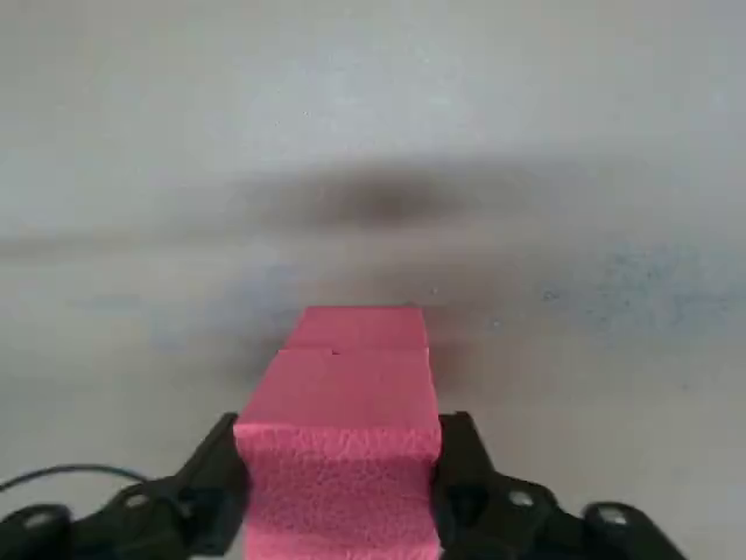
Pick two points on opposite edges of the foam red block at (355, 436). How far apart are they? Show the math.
Physical size ≈ 5.2 cm
Endpoints: (236, 436), (440, 436)
Size in pixels = 440 − 236 = 204 px
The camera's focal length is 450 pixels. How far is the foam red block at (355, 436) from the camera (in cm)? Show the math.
Depth = focal length × physical size / size in pixels = 450 × 5.2 / 204 = 11.5 cm
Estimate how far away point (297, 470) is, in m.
0.118
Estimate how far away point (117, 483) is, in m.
0.276
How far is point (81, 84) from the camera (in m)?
0.216
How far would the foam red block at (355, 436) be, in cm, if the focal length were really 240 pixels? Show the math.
Depth = focal length × physical size / size in pixels = 240 × 5.2 / 204 = 6.1 cm
